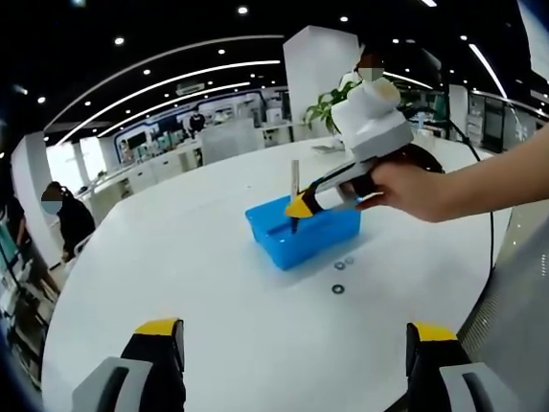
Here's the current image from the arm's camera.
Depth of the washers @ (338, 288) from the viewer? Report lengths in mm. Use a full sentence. The washers @ (338, 288) lies at roughly 231 mm from the camera.
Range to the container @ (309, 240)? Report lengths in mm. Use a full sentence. The container @ (309, 240) has a depth from the camera of 273 mm.
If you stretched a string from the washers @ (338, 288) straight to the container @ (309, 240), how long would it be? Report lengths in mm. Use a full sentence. distance from the washers @ (338, 288) to the container @ (309, 240) is roughly 78 mm
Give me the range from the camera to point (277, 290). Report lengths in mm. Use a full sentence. From the lens, point (277, 290) is about 249 mm away.
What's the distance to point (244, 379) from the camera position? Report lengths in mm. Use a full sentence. Seen from the camera, point (244, 379) lies at a depth of 145 mm.
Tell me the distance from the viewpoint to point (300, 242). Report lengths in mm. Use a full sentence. Seen from the camera, point (300, 242) lies at a depth of 266 mm.
